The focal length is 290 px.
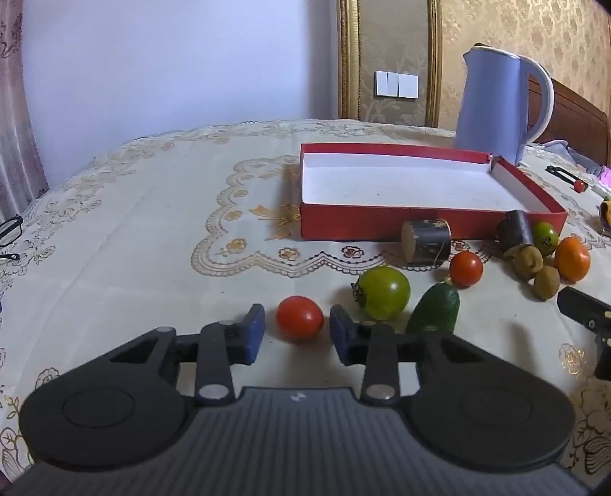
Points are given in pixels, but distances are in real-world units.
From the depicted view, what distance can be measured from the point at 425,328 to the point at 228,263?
152 mm

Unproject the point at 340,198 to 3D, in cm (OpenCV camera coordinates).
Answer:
(4.6, -4.7, 30.6)

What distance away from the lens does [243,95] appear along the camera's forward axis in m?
0.880

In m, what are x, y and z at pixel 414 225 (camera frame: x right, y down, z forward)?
(0.089, -0.012, 0.206)

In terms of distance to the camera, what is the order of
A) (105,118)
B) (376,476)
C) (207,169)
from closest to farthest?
1. (376,476)
2. (207,169)
3. (105,118)

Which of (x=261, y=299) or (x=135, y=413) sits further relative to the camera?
(x=261, y=299)

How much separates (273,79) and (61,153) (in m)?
0.896

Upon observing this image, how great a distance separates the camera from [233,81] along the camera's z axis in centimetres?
84.8

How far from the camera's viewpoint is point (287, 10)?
0.735m

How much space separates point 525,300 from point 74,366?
0.332m

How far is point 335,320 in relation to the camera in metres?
0.121

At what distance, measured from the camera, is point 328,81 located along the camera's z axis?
899 mm

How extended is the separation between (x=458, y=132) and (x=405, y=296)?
0.487 metres

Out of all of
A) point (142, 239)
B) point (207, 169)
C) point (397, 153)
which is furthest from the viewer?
point (207, 169)

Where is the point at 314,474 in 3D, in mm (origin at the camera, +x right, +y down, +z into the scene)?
(3, 41, 37)

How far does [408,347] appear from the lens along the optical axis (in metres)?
0.088

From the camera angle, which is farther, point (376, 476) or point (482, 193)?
point (482, 193)

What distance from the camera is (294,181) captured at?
0.349m

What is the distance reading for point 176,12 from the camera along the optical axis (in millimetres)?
661

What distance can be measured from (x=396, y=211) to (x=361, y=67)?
2.700 feet

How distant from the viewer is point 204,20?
2.304ft

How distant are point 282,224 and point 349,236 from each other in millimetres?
66
